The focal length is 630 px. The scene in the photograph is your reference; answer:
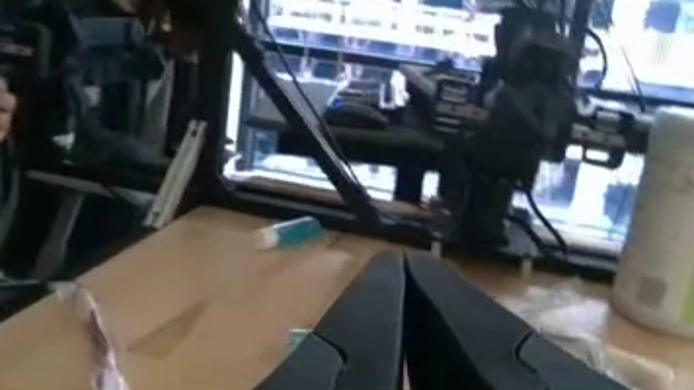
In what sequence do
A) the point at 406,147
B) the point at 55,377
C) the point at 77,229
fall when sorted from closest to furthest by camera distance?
1. the point at 55,377
2. the point at 406,147
3. the point at 77,229

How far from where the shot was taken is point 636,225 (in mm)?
644

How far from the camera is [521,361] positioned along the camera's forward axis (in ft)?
0.223

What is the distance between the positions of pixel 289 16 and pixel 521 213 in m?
3.116

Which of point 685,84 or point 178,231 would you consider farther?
point 685,84

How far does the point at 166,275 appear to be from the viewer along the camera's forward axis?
1.995ft

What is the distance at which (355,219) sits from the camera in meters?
0.798

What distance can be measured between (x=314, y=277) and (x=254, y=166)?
0.357 m

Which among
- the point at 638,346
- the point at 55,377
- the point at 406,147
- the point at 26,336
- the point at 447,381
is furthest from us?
the point at 406,147

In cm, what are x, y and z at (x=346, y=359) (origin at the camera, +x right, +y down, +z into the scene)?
(0.0, 1.8, 6.9)

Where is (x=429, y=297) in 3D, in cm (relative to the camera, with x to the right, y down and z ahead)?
(1.1, 1.4, 8.6)

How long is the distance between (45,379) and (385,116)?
830 millimetres

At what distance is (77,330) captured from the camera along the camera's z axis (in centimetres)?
49.2

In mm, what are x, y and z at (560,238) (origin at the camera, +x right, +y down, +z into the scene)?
(266, 54, 786)

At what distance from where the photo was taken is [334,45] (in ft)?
12.016

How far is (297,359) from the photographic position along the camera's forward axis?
0.227 feet

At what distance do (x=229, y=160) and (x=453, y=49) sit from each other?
2.871 metres

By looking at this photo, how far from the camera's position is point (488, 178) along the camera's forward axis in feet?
2.496

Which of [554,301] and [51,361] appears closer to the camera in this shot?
[51,361]

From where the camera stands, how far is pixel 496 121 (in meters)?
0.596

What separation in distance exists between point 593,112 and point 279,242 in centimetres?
36.0

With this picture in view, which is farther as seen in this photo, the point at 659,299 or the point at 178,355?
the point at 659,299

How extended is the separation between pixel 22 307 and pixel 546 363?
0.536 m
